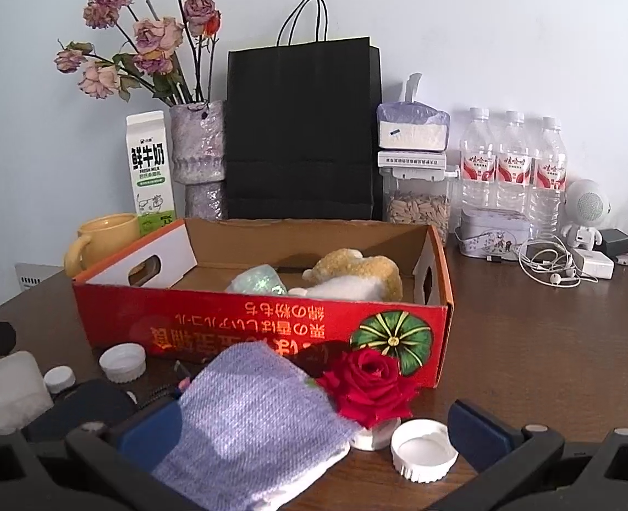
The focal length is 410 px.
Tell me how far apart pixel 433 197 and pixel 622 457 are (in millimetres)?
561

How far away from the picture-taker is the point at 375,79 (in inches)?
23.34

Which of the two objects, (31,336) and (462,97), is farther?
(462,97)

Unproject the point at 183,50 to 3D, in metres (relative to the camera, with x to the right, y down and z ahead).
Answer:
(-0.245, -0.396, 0.682)

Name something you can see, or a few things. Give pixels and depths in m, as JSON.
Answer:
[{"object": "red cardboard box", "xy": [216, 321], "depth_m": 0.305}, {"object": "lilac cloth", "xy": [249, 426], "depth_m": 0.210}, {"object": "translucent plastic bottle", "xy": [10, 393], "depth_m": 0.216}, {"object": "plush toy", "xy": [359, 275], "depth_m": 0.368}]

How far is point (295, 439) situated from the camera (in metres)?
0.203

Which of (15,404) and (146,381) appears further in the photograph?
(146,381)

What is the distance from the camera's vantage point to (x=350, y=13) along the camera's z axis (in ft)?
2.112

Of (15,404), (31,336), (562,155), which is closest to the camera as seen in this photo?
(15,404)

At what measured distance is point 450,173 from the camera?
56.6 cm

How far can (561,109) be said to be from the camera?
582 millimetres

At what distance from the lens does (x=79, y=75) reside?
852 mm

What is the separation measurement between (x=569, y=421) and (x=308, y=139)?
0.536 metres

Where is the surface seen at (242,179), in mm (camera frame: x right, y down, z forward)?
(-122, -132, 692)

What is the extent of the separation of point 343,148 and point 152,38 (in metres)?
0.357

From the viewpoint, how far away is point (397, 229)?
18.96 inches

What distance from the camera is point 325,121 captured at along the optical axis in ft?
2.023

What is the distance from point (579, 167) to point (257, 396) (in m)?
0.671
